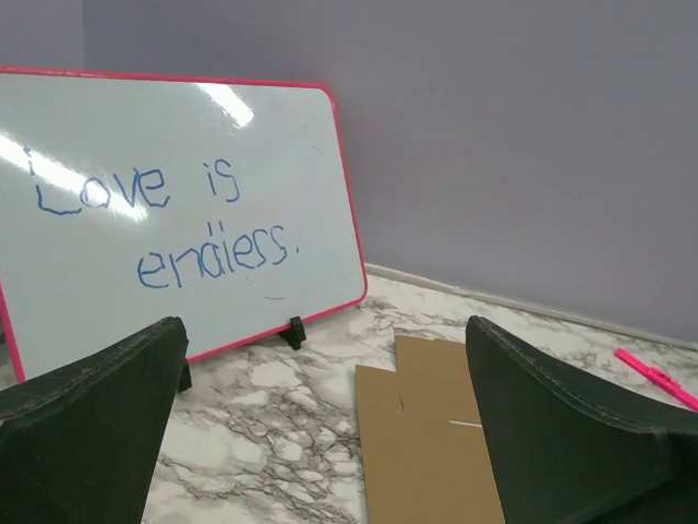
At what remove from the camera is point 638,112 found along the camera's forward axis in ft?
2.191

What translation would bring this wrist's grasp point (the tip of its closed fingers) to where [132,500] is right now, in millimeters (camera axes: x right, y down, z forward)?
(-44, 36, -38)

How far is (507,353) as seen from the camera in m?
0.113

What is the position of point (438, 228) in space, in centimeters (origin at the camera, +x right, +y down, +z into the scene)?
(14.7, -5.4, 77.2)

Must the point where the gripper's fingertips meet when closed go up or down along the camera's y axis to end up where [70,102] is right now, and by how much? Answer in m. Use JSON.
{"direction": "up", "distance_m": 0.168}

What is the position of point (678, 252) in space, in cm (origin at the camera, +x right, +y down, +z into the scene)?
(57.0, -1.6, 81.0)

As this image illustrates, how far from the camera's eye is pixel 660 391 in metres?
0.751

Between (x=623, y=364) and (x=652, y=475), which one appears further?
(x=623, y=364)

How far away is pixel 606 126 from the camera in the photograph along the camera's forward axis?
678 mm

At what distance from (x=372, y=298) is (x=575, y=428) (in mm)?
643

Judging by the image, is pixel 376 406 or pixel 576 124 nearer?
pixel 376 406

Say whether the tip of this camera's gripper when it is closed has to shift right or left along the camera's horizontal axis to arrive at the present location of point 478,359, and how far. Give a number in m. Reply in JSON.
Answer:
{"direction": "right", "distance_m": 0.045}

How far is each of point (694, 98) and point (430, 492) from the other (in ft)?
2.097

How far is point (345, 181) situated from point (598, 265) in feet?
1.596

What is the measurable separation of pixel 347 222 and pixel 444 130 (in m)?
0.194

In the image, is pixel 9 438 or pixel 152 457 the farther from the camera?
pixel 152 457

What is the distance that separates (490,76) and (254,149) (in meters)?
0.332

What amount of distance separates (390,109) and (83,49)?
405 mm

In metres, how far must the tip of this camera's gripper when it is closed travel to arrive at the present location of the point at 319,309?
0.465

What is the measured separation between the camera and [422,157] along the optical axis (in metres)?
0.701

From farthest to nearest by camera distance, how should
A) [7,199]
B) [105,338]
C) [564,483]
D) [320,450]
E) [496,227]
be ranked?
[496,227] → [320,450] → [105,338] → [7,199] → [564,483]

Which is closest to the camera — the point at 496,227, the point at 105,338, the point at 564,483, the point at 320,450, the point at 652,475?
the point at 652,475

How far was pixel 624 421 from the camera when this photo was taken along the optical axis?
6.9 cm

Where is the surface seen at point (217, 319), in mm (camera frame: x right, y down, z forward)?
(-144, 63, 517)

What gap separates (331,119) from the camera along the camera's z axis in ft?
2.094

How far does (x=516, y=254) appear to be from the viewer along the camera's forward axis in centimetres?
80.4

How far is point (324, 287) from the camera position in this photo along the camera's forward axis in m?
0.619
